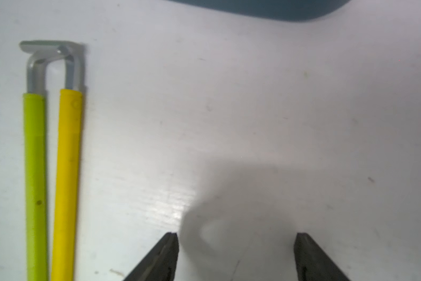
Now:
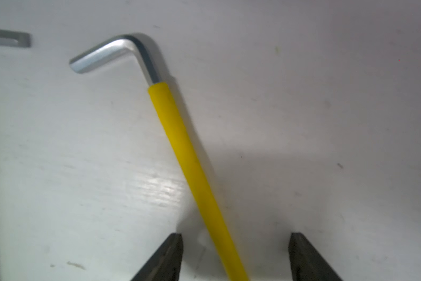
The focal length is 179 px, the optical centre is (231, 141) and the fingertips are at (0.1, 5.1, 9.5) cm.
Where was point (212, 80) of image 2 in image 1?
[247, 102]
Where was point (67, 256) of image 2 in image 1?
[111, 263]
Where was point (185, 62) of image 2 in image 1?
[224, 87]
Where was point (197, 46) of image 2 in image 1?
[234, 73]
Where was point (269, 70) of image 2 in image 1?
[298, 92]
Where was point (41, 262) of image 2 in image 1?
[87, 268]
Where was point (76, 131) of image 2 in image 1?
[130, 147]
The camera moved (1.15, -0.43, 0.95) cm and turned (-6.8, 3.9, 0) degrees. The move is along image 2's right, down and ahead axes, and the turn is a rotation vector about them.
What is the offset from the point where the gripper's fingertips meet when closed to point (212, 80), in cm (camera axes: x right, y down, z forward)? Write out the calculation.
In image 1: (247, 102)
Lens distortion: small
Corrected for the turn = (247, 102) rotated by (6.8, -3.9, 0) degrees = (235, 79)
Disparity in x = 235 - 212 = 23 px
Pixels from centre = 235 - 231 = 4 px
Depth = (focal length * move right - pixels from centre * move ahead) / disparity = (179 * 1.15 - 4 * 0.95) / 23 = (205.85 - 3.8) / 23 = 202.05 / 23 = 8.8 cm
Right of the camera ~ -0.9 cm
Down from the camera ~ -2.8 cm
From the fingertips = (right, down, depth) - fingertips = (-0.9, -2.8, 8.8) - (0.1, 5.1, 9.5) = (-1.0, -7.9, -0.7) cm
Between the fingers? no
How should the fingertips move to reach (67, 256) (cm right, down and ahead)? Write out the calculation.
In image 1: (111, 263)
Lens distortion: small
Corrected for the turn = (111, 263) rotated by (6.8, -3.9, 0) degrees = (102, 239)
Disparity in x = 102 - 67 = 35 px
Pixels from centre = 102 - 231 = -129 px
Depth = (focal length * move right - pixels from centre * move ahead) / disparity = (179 * 1.15 - (-129) * 0.95) / 35 = (205.85 - (-122.55)) / 35 = 328.4 / 35 = 9.4 cm
Right of the camera ~ -8.6 cm
Down from the camera ~ 5.6 cm
From the fingertips = (right, down, depth) - fingertips = (-8.6, 5.6, 9.4) - (0.1, 5.1, 9.5) = (-8.7, 0.5, -0.1) cm
Between the fingers? no
